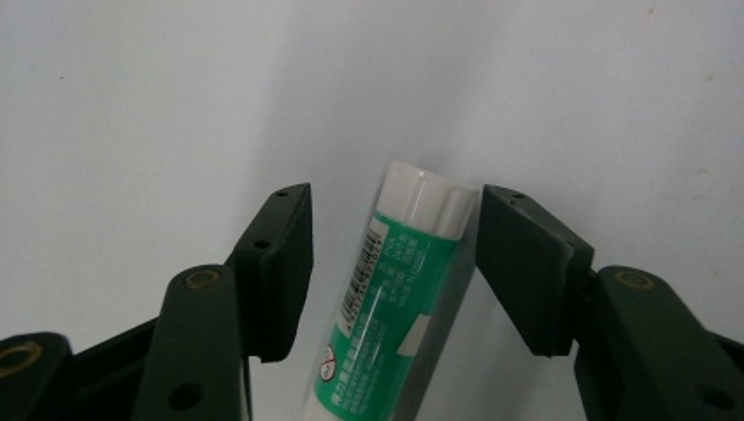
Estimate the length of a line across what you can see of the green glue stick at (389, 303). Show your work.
Actual size ≈ 2.3 cm
Edges: (347, 288), (428, 317)
Apparent size = sqrt((428 - 347)^2 + (317 - 288)^2) = 86 px
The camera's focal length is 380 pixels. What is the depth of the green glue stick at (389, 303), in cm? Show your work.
Depth = focal length * actual size / apparent size = 380 * 2.3 / 86 = 10.2 cm
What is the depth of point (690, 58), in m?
0.097
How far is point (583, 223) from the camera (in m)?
0.107
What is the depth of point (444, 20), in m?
0.114
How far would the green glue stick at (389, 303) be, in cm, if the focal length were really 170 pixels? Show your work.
Depth = focal length * actual size / apparent size = 170 * 2.3 / 86 = 4.5 cm
